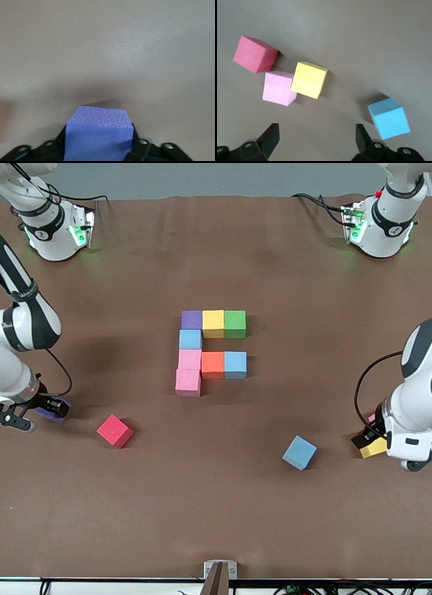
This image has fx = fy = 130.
### From where this photo was taken, how far away is the surface at 254,8?
313 millimetres.

### Say how far the surface at 329,21 is from the yellow block at 309,80.
148 millimetres.

### dist the surface at 236,124 to the surface at 277,95?
205 millimetres.

